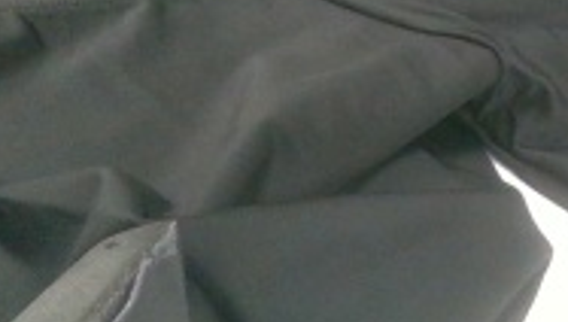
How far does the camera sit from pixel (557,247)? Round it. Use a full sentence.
Seen from the camera, pixel (557,247) lies at a depth of 8 in.
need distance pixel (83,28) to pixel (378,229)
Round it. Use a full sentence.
Pixel (83,28) and pixel (378,229) sit about 5 in from each other.
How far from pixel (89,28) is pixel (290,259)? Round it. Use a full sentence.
The straight-line distance between pixel (290,259) and pixel (89,28) is 5 in.
